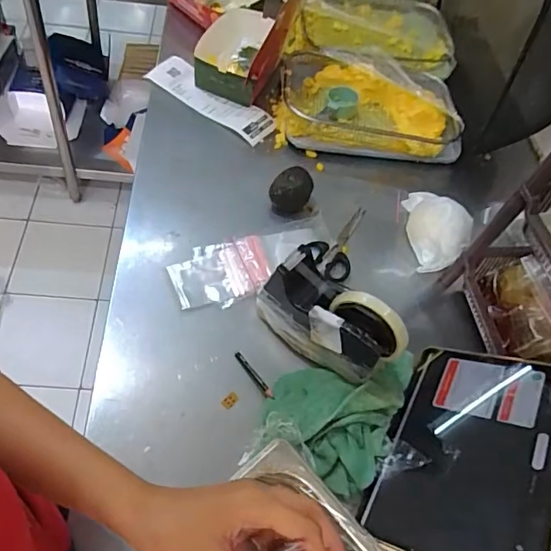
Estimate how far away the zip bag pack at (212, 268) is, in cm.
65.1
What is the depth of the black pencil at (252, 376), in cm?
57.4
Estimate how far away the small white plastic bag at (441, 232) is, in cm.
70.8
